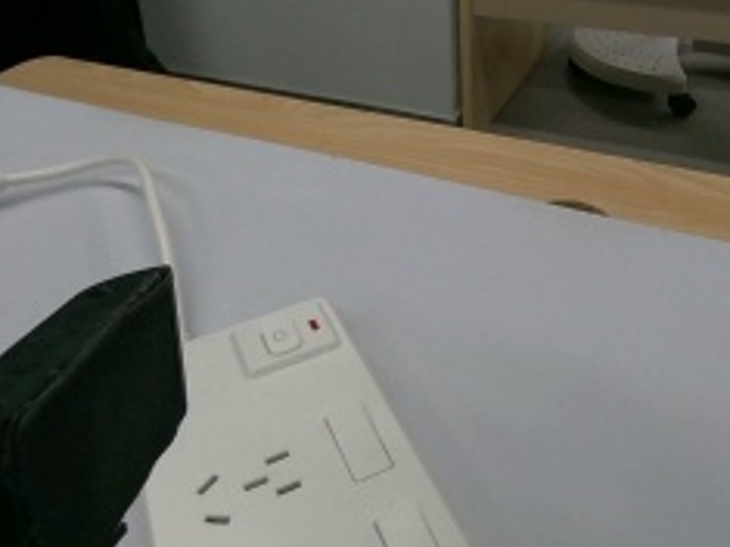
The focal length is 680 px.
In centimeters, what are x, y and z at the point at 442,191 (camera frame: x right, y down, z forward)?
(4.5, -4.7, 38.1)

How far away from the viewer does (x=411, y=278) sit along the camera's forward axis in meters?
0.326

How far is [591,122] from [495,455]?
5.078 ft

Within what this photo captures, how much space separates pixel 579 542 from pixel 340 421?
8.8cm

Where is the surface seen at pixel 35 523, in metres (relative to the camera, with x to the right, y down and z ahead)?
(-0.031, 0.024, 0.066)

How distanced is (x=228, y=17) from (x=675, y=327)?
157.6 cm

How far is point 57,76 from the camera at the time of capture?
2.022ft

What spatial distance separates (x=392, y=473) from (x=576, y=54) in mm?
1721

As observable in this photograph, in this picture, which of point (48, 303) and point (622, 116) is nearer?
point (48, 303)

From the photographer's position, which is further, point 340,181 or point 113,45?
point 113,45

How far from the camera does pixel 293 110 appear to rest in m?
0.521

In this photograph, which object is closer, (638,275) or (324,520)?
(324,520)

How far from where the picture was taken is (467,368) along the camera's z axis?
279 mm

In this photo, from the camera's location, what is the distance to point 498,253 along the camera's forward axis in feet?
1.097

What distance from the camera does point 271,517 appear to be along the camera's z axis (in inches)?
8.23

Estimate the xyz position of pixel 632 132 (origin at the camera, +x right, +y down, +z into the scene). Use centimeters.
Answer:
(64.9, -34.3, 158.4)

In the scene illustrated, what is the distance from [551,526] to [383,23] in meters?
1.390

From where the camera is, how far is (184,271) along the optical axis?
348 mm

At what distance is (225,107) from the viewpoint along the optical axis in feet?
1.748

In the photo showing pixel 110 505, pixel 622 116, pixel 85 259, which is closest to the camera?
pixel 110 505

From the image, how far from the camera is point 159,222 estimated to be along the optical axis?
0.343 m

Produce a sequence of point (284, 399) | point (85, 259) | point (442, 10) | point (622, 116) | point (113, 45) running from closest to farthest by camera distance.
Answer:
point (284, 399), point (85, 259), point (442, 10), point (113, 45), point (622, 116)

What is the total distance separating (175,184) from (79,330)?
351 mm
